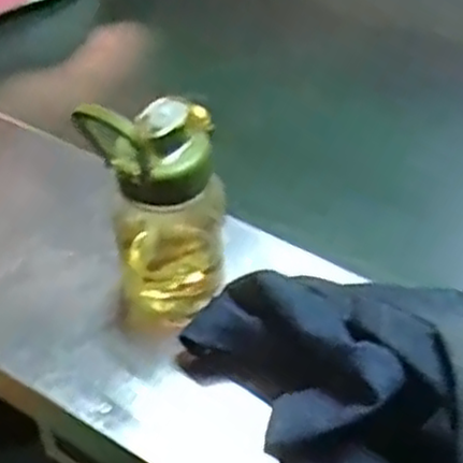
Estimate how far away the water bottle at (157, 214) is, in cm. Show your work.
Opposite edges: (103, 106), (164, 332)
Physical span: about 17.8 cm
Span in pixels = sqrt((164 - 103)^2 + (332 - 106)^2) = 234 px
Focal length: about 790 px
Depth = focal length * physical span / span in pixels = 790 * 17.8 / 234 = 60.1 cm
